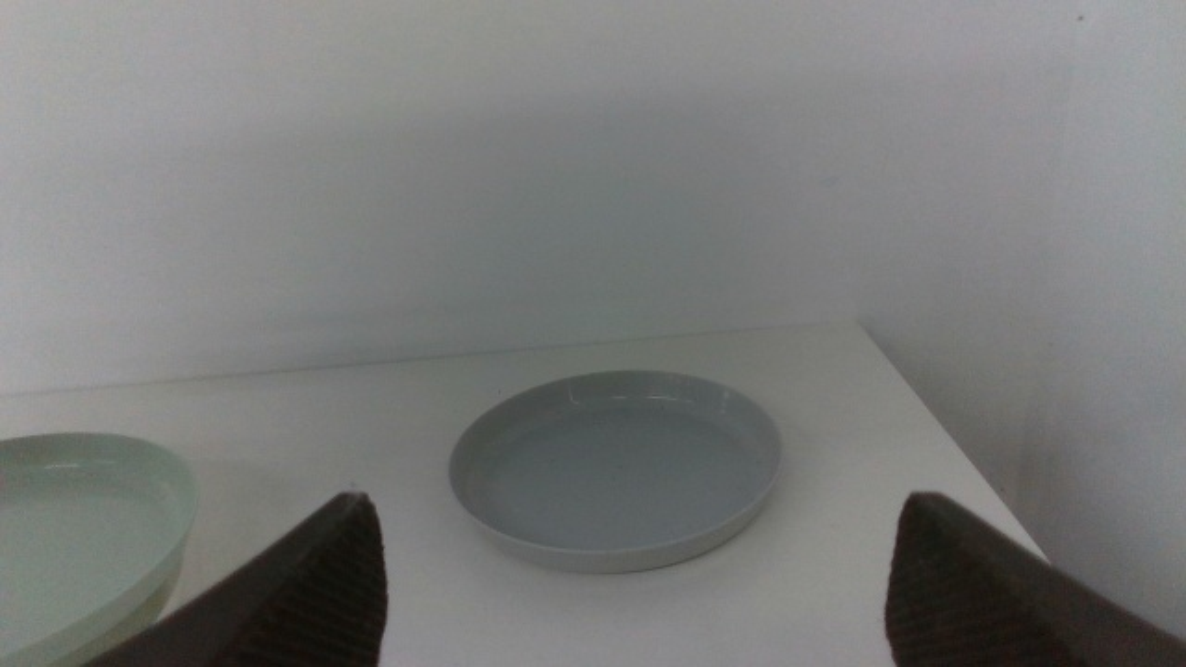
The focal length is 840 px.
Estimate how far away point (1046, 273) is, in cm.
64.4
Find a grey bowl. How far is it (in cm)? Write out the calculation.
Location: (616, 465)
Opposite edges: (451, 471), (777, 471)
Apparent span = 777 - 451 = 326 px
Real span ~ 17.9 cm
Depth = focal length * real span / apparent span = 840 * 17.9 / 326 = 46.1 cm
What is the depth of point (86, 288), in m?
0.631
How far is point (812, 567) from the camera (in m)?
0.404
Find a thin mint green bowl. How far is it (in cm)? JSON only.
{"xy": [97, 488], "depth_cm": 48.0}
